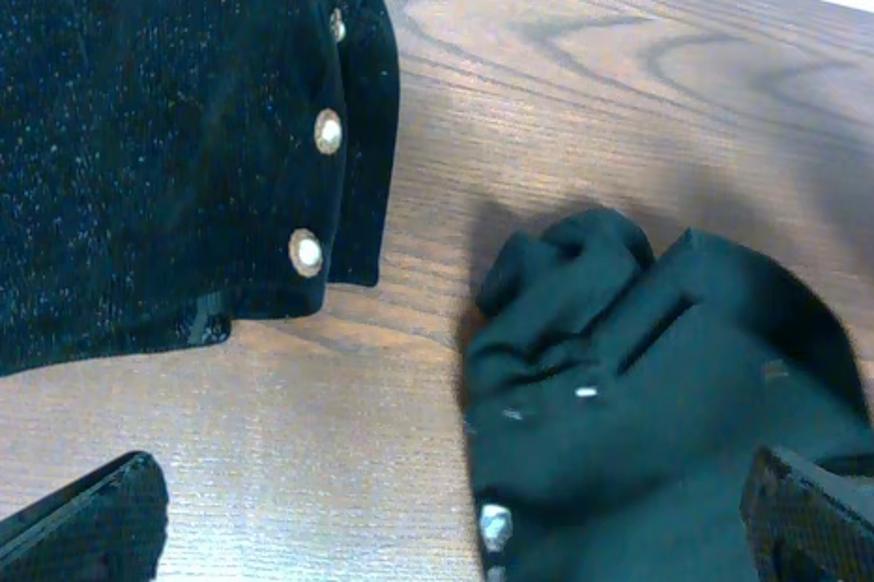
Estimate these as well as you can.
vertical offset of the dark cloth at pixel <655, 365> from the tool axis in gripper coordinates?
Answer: The up/down move of the end effector in its own frame that lines it up with the dark cloth at pixel <655, 365> is 4.3 inches down.
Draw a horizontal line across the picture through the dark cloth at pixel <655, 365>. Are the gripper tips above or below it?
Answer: In the picture, the gripper tips are below the dark cloth at pixel <655, 365>.
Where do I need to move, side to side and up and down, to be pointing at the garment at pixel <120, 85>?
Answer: Along its own axes, the gripper should go toward the garment at pixel <120, 85> by 6.5 inches to the left and 0.7 inches up.
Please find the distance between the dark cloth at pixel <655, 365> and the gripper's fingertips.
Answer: The distance from the fingertips to the dark cloth at pixel <655, 365> is 9.4 inches.
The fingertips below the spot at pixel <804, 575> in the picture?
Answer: No.
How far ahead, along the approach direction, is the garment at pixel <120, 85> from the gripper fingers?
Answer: Depth-wise, along the approach, the garment at pixel <120, 85> lies in front of the fingers by 9.8 inches.
